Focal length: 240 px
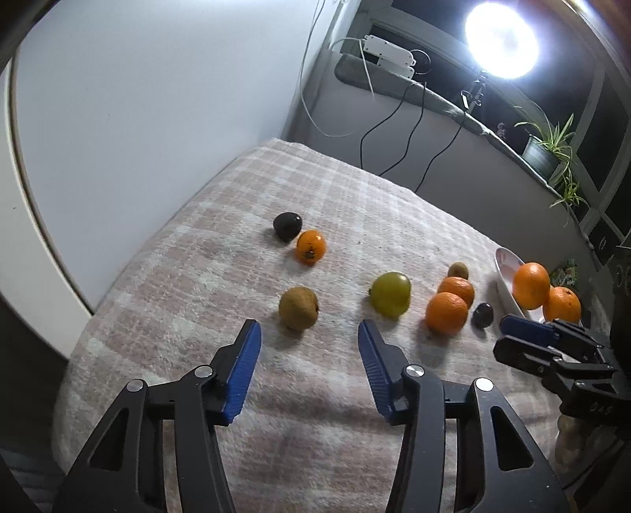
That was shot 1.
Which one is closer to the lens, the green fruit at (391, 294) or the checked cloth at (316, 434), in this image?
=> The checked cloth.
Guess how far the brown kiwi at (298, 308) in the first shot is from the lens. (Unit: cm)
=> 13.6 cm.
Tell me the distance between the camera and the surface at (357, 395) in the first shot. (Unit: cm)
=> 12.7 cm.
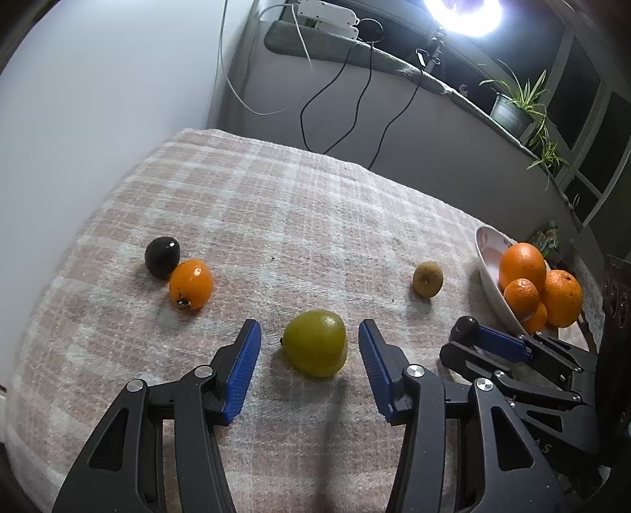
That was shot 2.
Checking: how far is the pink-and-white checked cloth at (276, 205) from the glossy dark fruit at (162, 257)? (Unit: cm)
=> 10.6 cm.
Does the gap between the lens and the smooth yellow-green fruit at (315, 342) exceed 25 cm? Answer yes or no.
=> No.
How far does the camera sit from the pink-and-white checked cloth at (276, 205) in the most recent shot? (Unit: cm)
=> 19.7 cm.
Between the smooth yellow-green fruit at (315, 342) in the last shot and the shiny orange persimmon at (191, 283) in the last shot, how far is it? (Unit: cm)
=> 6.8 cm.
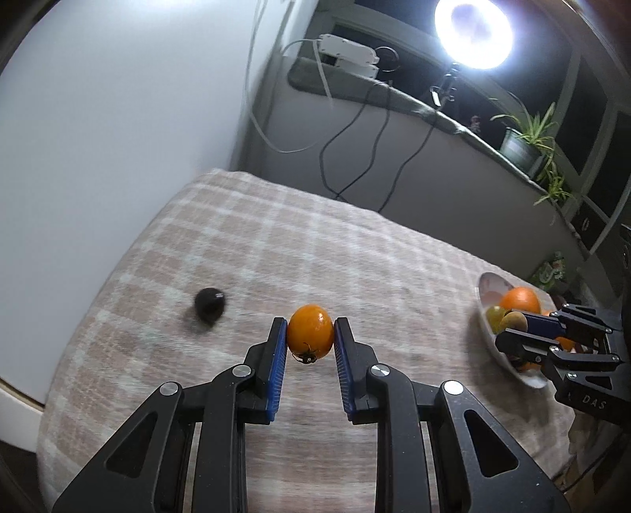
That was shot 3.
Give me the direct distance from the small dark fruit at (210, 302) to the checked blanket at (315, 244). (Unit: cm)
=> 13.1 cm.
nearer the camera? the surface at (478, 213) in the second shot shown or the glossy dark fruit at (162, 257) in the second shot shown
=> The glossy dark fruit at (162, 257) in the second shot shown.
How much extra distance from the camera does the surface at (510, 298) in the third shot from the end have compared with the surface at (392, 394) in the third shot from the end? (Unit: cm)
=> 14.3 cm.
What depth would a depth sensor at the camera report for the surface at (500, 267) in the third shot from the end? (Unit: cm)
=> 27.4 cm.
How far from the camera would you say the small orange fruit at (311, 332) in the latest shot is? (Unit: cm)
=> 10.9 cm.
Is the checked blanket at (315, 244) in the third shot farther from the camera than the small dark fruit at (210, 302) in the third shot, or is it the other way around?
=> The checked blanket.
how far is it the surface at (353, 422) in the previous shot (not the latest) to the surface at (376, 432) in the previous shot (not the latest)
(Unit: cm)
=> 1.5 cm.
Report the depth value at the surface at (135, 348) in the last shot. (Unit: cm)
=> 12.3 cm.
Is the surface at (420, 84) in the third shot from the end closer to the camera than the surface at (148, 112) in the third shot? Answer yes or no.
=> No.
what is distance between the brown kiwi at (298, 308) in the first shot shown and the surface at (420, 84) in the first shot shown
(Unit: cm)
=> 62.6 cm.
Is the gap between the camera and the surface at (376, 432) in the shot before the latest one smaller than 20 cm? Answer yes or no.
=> Yes.
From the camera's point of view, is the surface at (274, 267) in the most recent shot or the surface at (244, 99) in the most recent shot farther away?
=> The surface at (244, 99) in the most recent shot.
